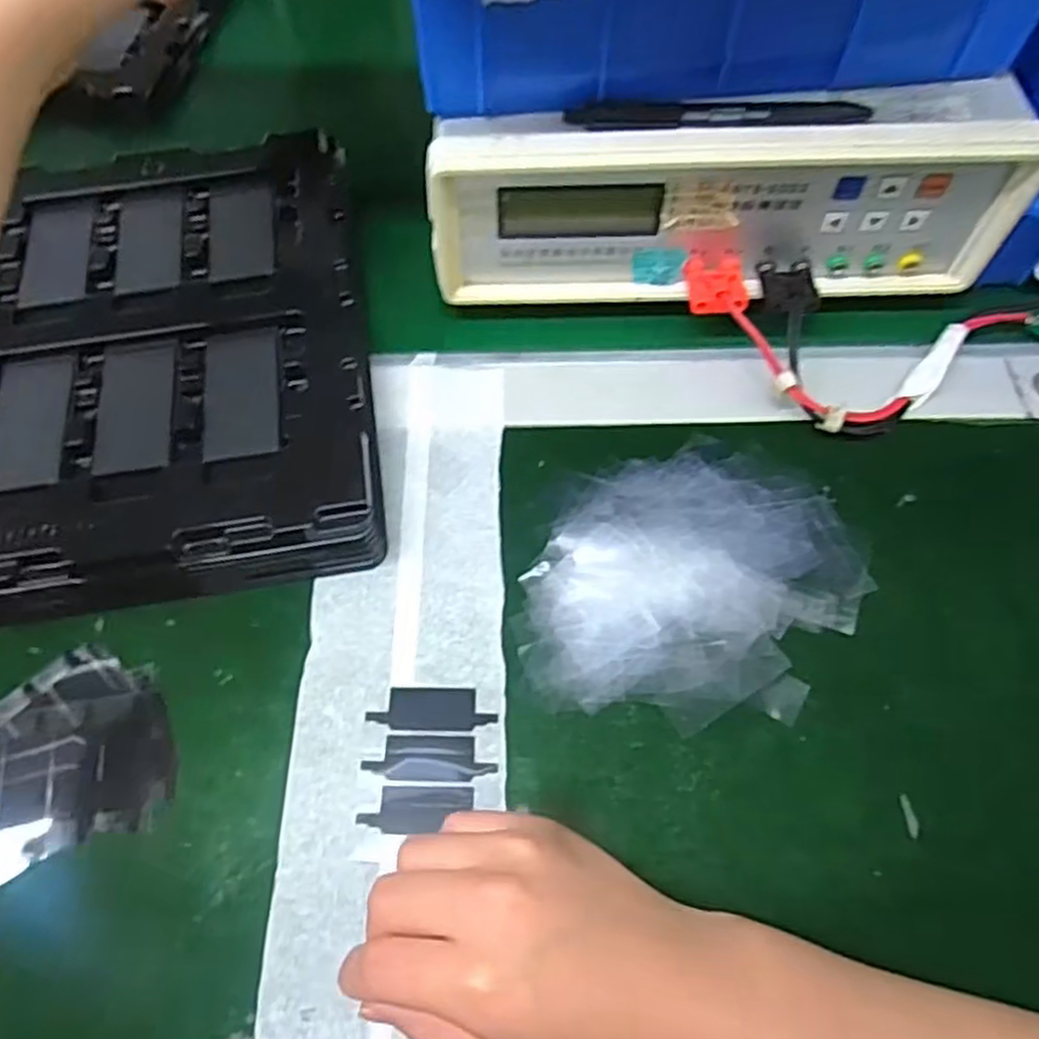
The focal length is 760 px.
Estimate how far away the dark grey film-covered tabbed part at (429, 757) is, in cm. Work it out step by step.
Edge pixels: (361, 762), (497, 765)
Actual size parallel to the image plane: about 5.8 cm
Size in pixels = sqrt((497 - 361)^2 + (765 - 762)^2) = 136 px
Depth = focal length * actual size / size in pixels = 760 * 5.8 / 136 = 32.4 cm
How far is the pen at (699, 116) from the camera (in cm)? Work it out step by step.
Edge pixels: (562, 116), (872, 112)
Actual size parallel to the image plane: about 14.2 cm
Size in pixels = sqrt((872 - 562)^2 + (116 - 112)^2) = 310 px
Depth = focal length * actual size / size in pixels = 760 * 14.2 / 310 = 34.8 cm
